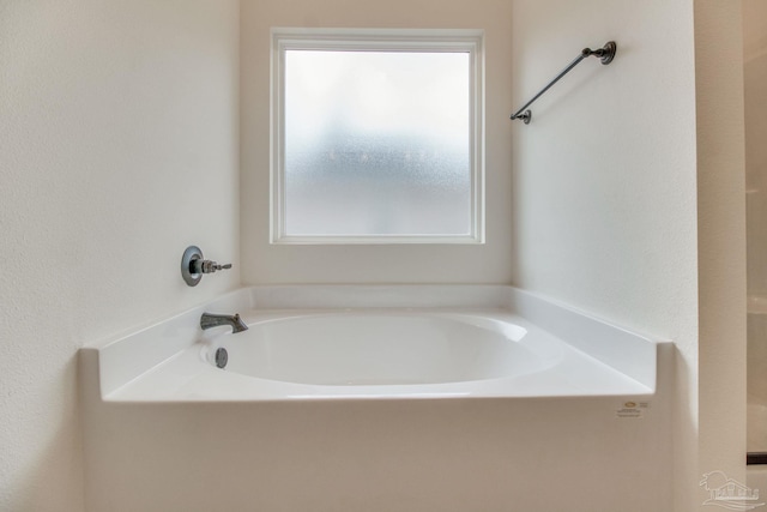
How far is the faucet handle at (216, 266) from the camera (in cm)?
123.3
